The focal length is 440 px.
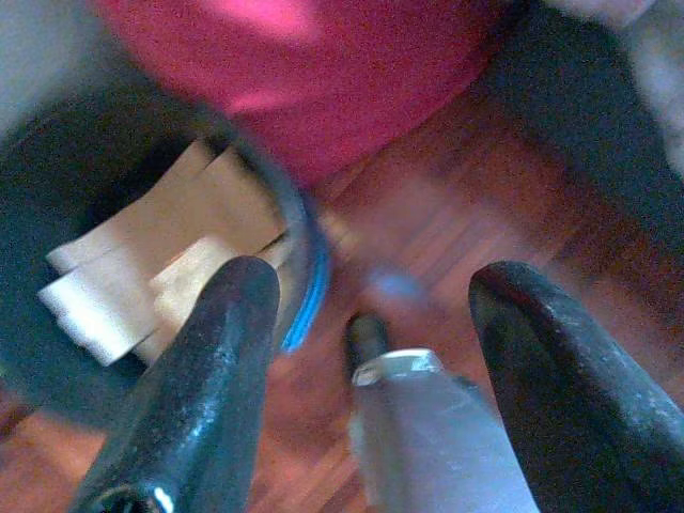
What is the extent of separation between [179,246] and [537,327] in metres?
0.445

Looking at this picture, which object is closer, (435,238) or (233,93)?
(233,93)

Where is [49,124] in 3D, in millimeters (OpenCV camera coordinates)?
(-251, -115, 369)

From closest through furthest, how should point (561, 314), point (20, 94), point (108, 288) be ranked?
point (561, 314)
point (20, 94)
point (108, 288)

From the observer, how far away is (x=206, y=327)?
0.226 feet

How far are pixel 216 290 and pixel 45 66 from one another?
14.68 inches

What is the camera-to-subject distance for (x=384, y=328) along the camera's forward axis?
0.622 meters

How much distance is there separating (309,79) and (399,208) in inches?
11.65

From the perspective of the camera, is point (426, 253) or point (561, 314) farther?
point (426, 253)

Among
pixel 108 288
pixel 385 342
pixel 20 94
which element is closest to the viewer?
pixel 20 94

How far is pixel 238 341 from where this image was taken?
0.223 feet

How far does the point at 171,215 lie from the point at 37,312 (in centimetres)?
15.3

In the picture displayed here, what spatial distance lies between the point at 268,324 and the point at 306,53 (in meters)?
0.308

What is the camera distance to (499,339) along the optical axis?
8.9cm

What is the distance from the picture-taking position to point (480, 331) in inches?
3.96

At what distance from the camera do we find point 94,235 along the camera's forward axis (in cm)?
43.9

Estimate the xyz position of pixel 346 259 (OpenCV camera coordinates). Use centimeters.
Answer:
(0.9, 0.3, 63.0)

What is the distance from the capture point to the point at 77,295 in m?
0.415

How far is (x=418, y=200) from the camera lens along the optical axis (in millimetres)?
634

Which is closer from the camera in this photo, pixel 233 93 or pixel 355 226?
pixel 233 93

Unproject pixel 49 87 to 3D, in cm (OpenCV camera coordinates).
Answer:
(-24.2, -14.2, 35.6)

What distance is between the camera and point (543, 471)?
0.071 meters

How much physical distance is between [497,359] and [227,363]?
0.057 m
